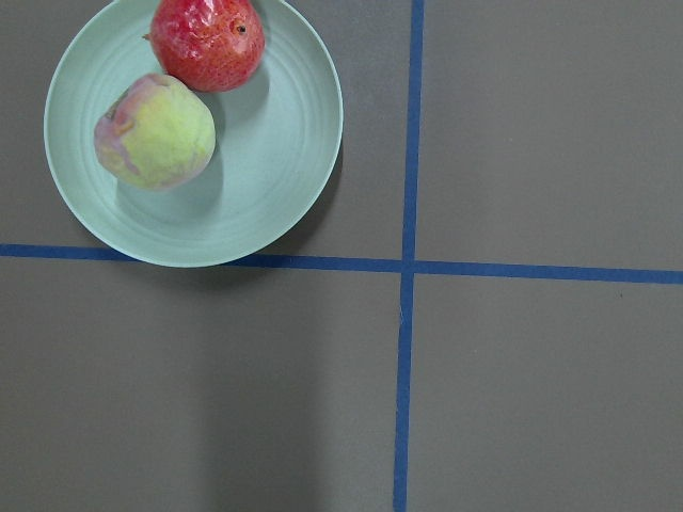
Along the camera's viewing axis, point (109, 244) is 37.4cm out.
In this image, the depth of point (266, 216) is roughly 38.6cm.
Measured point to point, point (634, 473) and point (109, 244) are 43.9cm apart.
